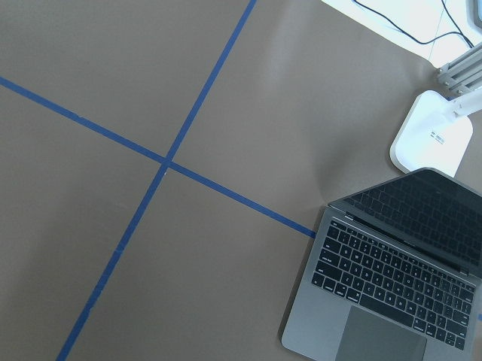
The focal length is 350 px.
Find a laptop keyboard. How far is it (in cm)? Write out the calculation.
Position in the image: (358, 268)
Endpoints: (384, 315), (410, 256)
Size in pixels = √((410 − 384)² + (315 − 256)²) = 64 px
Actual size ≈ 10.2 cm
Depth = focal length × actual size ÷ size in pixels = 350 × 10.2 ÷ 64 = 55.8 cm
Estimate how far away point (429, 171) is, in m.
0.35
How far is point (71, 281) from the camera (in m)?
0.44
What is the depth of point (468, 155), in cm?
63.2
